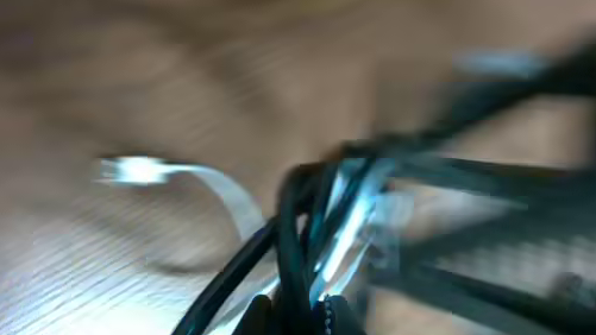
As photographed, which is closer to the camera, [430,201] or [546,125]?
[430,201]

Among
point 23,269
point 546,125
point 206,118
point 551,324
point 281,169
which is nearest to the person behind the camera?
point 551,324

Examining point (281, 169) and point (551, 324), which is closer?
point (551, 324)

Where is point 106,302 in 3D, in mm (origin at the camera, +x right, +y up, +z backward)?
(-94, -66, -187)

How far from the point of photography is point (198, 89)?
0.21m

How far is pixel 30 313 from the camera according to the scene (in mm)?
170

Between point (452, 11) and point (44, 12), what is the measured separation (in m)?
0.30

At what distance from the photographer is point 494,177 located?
12.8 cm

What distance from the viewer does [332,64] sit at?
0.26 meters

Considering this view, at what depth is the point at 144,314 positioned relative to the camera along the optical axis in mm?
197

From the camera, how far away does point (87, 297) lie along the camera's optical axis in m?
0.18

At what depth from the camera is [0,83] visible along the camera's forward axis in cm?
16.6

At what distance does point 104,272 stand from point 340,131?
166mm

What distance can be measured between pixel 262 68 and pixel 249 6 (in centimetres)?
3.6

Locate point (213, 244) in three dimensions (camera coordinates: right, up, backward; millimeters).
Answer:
(-48, -43, -217)

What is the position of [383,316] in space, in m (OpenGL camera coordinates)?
(0.065, -0.114, -0.290)

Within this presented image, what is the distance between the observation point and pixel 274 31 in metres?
0.24

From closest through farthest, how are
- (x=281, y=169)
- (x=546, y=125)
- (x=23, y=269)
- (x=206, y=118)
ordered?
(x=23, y=269) → (x=206, y=118) → (x=281, y=169) → (x=546, y=125)

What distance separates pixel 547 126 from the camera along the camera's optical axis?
1.399ft

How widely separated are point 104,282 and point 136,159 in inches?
2.44

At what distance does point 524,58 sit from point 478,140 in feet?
0.39

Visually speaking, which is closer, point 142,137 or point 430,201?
point 142,137
